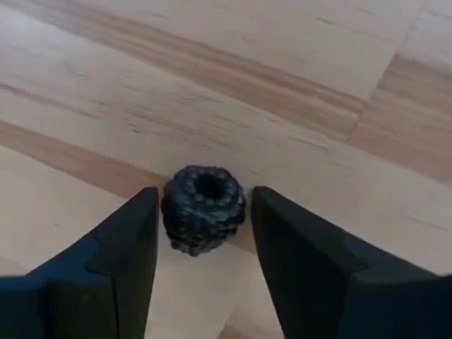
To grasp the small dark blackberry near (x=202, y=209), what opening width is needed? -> 0.8in
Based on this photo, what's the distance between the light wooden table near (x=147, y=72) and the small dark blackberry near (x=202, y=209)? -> 1.6in
